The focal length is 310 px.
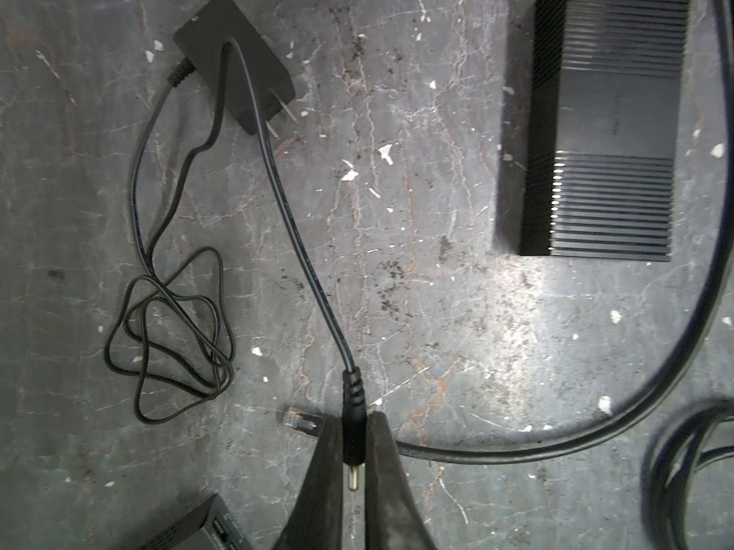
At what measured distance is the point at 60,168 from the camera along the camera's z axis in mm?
166

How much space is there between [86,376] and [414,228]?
210 millimetres

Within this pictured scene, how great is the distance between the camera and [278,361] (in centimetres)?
18.4

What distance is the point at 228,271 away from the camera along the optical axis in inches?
7.01

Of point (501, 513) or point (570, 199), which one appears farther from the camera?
point (501, 513)

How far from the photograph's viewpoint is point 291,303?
0.182 metres

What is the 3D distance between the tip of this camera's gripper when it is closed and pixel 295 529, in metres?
0.040

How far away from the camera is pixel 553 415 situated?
20.0cm

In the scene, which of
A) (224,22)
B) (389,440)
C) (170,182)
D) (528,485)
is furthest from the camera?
(528,485)

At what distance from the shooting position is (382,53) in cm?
17.5

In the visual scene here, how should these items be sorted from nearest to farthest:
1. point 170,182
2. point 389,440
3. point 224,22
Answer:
point 389,440 < point 224,22 < point 170,182

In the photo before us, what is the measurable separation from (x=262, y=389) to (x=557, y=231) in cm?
18.4

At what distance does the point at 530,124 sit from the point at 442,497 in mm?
218

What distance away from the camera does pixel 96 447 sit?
0.181 metres

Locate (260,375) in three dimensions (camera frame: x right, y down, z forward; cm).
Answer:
(-6.4, 5.6, 18.4)

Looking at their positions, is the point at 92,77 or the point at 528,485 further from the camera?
the point at 528,485

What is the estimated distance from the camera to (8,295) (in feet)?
0.557

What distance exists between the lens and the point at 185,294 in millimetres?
177

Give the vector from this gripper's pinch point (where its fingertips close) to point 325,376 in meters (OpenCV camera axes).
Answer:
(-0.020, 0.010, 0.092)

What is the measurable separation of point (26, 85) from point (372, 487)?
258mm

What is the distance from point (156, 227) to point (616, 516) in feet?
1.078

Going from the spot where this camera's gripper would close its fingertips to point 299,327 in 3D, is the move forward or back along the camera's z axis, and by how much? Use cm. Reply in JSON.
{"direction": "forward", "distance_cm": 8.8}

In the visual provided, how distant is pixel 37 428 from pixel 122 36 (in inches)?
8.61

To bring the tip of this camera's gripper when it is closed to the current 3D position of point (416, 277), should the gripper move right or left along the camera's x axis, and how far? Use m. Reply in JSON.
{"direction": "right", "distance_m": 0.034}

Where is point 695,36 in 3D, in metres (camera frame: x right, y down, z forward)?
(0.198, -0.135, 0.188)

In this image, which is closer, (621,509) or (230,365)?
(230,365)

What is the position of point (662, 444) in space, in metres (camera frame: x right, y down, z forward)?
(0.186, 0.100, 0.207)
